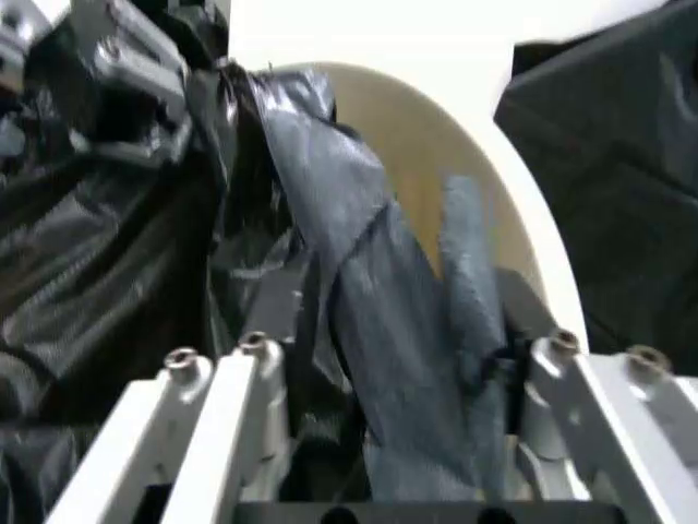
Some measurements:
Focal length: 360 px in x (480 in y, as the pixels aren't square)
### If I'm looking through this camera, how far away is point [413, 31]? Reply in plain English.
I'd say 46.7 centimetres.

### Compute the norm of the vector from point [599, 58] to point [558, 67]. Reply in plain English.
approx 3.2 centimetres

### Work out how far point [681, 317] is from point [419, 27]. Reply in plain English.
Roughly 36.9 centimetres in a straight line.

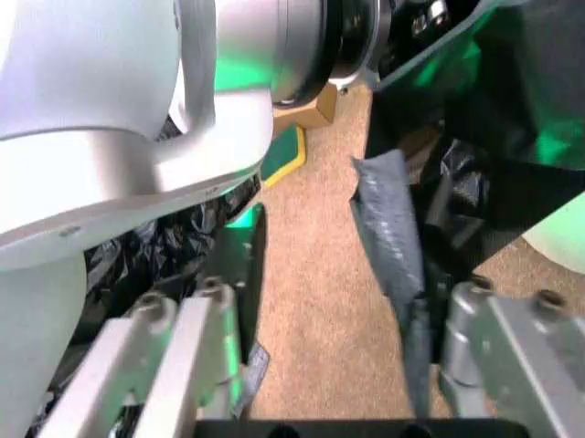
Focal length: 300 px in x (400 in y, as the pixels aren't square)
### If I'm looking through this camera, how far away is point [353, 316]? Reply in plain English.
I'd say 47.3 centimetres.

### Compute the norm of the vector from point [270, 273] to point [34, 242]. Reply in plain English.
approx 53.9 centimetres

### Work out how far point [25, 245] is from point [292, 158]. Reply in plain English.
Roughly 55.5 centimetres in a straight line.

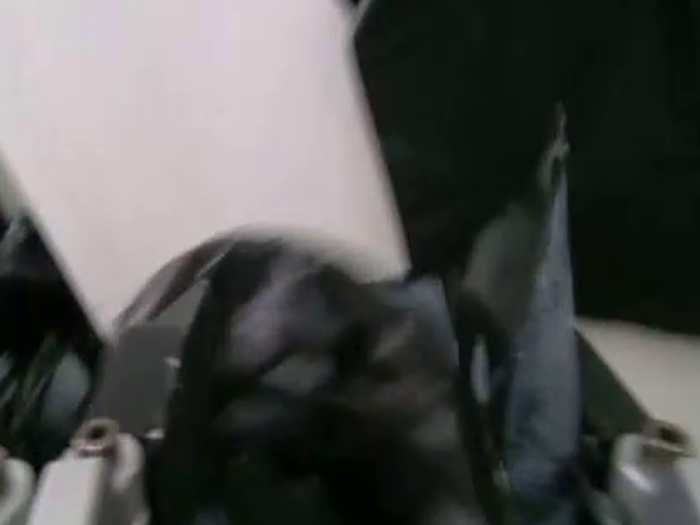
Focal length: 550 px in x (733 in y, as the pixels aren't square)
### If I'm looking through this camera, how far away is point [401, 33]? Reply in plain English.
I'd say 42.3 centimetres.

### Compute the norm of the vector from point [585, 106] to point [620, 247]. Reply in plain English.
approx 9.5 centimetres

### Work out how far point [199, 14] is from point [597, 21]. Reply in plain English.
Roughly 33.7 centimetres in a straight line.

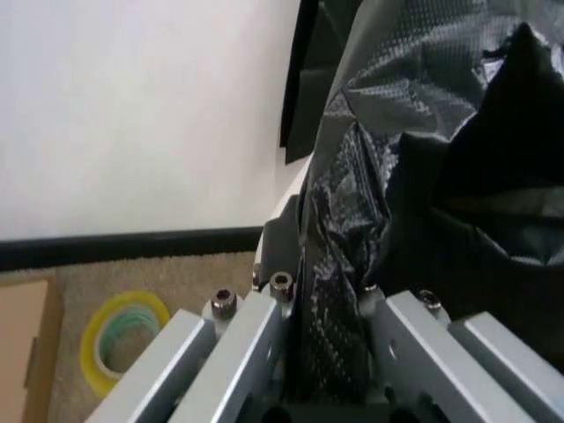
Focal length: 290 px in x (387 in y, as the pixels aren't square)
### If I'm looking through this camera, how far away is point [182, 183]? Reply in plain English.
I'd say 46.9 centimetres.

### Compute the norm of the vector from point [296, 74] to point [287, 150]. Reply in plain English.
approx 8.5 centimetres

### Work out how far point [182, 183] is from point [33, 249]. Reply in plain English.
Roughly 25.5 centimetres in a straight line.

